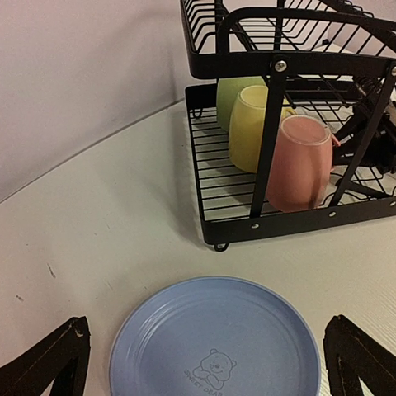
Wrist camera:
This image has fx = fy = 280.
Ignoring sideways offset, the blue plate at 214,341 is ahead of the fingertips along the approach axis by 11 cm.
